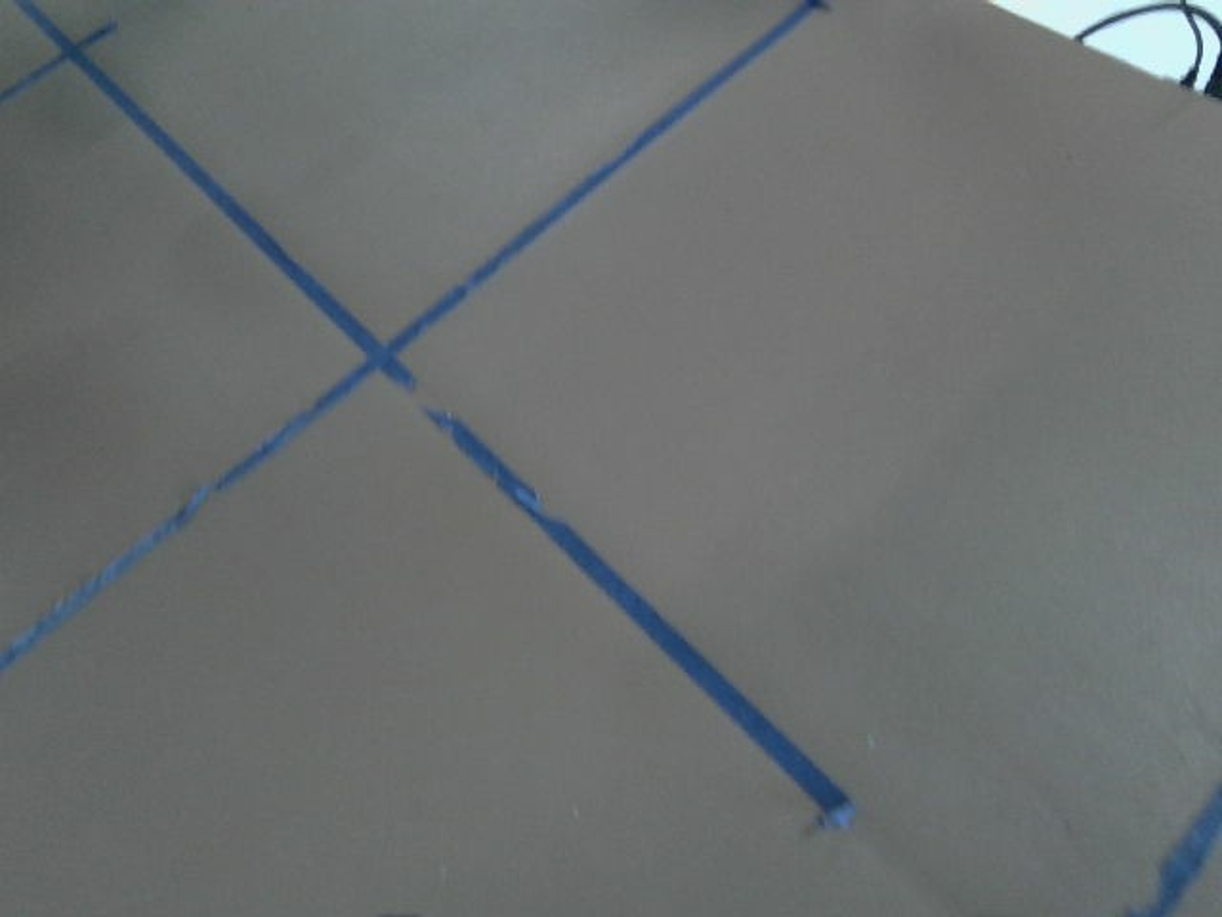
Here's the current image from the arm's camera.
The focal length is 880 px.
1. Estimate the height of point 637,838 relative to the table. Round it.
about 0cm
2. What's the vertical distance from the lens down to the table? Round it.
about 36cm
